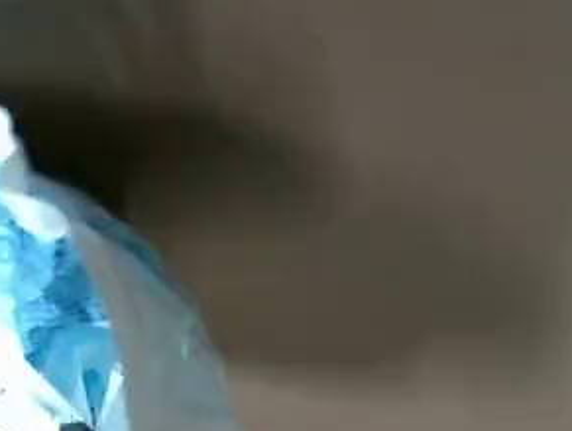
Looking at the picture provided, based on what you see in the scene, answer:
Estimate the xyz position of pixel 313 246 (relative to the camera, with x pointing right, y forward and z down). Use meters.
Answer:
(0.005, 0.151, 0.006)

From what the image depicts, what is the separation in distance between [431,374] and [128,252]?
7.4cm

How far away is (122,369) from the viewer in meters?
0.129

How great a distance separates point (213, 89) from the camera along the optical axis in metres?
0.126

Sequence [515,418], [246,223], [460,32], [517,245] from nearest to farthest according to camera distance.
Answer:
[460,32] → [517,245] → [246,223] → [515,418]

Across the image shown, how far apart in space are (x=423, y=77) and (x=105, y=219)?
6.8 cm

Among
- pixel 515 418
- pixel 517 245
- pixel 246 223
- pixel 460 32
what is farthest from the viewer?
pixel 515 418

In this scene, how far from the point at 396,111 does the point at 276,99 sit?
1.9 cm

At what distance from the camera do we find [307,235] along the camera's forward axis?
14.9 centimetres

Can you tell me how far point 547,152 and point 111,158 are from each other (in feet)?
0.261

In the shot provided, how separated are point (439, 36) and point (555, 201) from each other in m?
0.034

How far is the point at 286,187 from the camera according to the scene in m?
0.140

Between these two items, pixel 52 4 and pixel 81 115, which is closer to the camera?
pixel 52 4

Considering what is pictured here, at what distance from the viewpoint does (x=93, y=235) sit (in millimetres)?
139

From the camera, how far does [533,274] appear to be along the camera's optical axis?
13.7 cm

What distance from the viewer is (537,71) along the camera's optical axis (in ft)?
0.343

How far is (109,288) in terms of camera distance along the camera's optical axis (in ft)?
0.445

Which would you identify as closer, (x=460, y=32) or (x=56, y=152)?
(x=460, y=32)

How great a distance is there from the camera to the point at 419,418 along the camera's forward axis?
0.193 meters

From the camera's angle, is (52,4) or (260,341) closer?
(52,4)

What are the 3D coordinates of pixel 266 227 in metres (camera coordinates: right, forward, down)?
(-0.004, 0.152, 0.002)

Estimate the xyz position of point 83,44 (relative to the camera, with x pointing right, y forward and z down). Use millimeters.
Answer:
(-35, 127, -29)
